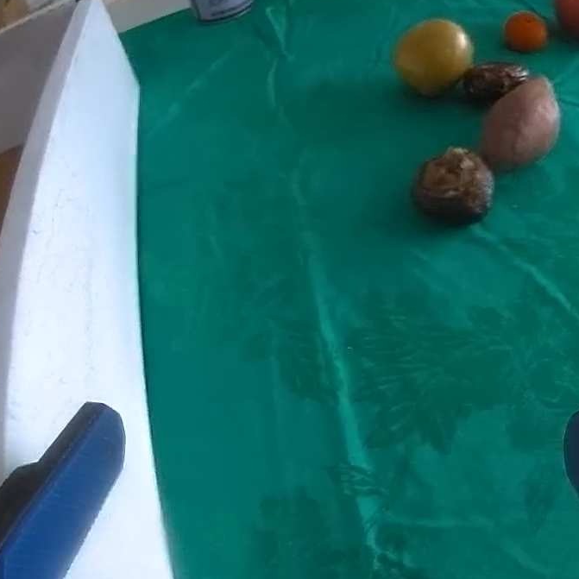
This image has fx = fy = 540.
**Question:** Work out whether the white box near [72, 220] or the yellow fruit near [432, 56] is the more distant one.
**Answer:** The yellow fruit

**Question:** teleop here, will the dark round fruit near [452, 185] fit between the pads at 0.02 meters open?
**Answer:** Nope

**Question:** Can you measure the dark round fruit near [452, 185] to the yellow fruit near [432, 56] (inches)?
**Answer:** 4.2 inches

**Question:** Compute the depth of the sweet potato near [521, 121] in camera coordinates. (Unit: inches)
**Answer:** 10.4 inches

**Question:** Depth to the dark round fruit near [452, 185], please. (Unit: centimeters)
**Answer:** 25.7 centimeters

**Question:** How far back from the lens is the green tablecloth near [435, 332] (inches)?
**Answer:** 9.1 inches

